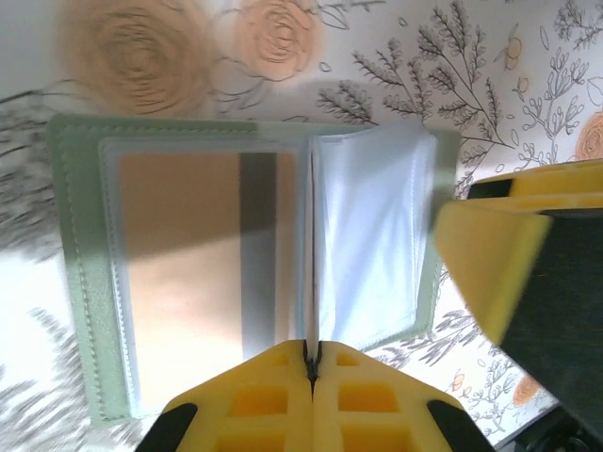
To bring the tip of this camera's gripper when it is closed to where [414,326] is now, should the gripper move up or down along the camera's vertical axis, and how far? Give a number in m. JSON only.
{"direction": "down", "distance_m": 0.021}

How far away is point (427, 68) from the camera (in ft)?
0.493

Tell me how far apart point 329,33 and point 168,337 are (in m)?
0.123

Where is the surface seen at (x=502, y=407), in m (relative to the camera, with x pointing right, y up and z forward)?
(0.161, -0.147, 0.295)

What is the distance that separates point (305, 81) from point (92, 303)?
10.3cm

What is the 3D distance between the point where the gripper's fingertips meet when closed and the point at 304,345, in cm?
0.9

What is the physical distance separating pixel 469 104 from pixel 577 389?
0.128m

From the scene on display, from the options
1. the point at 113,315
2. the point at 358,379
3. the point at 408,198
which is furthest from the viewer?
the point at 408,198

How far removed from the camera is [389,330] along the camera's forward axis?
0.194 meters

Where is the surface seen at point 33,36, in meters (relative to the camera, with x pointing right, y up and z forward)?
(-0.068, 0.048, 0.091)

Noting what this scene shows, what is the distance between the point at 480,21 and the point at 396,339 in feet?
0.517

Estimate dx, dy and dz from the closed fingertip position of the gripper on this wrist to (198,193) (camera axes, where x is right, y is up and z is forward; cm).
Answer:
(-3.7, 4.5, 2.8)

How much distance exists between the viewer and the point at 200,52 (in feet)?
0.359

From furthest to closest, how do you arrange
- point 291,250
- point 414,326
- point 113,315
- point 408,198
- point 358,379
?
point 414,326 > point 408,198 > point 291,250 > point 113,315 > point 358,379

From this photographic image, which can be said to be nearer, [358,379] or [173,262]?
[358,379]

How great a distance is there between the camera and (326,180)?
0.478 feet

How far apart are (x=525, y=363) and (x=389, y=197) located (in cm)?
9.3

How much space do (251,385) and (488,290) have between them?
6.3 cm

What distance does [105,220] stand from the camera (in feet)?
0.369

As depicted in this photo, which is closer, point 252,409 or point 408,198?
point 252,409

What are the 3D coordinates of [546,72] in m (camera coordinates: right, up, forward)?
(0.124, 0.079, 0.186)

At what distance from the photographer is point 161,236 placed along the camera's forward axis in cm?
12.1

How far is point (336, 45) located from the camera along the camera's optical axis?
129 mm

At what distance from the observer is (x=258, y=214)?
0.442 feet

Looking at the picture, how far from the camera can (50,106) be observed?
97mm

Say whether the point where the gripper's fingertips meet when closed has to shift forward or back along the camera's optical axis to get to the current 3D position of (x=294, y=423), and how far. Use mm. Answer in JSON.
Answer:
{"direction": "back", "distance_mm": 36}

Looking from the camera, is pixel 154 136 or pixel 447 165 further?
pixel 447 165
